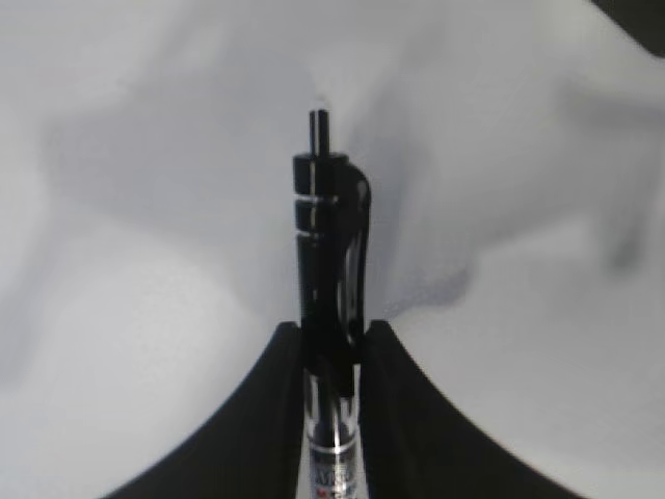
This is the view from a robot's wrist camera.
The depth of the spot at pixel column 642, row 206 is 12.7 cm.
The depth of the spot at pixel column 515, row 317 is 13.4 cm.
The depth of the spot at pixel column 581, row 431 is 14.2 cm.
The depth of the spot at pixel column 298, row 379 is 9.6 cm.
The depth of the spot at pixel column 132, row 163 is 12.3 cm.
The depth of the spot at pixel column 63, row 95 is 12.0 cm.
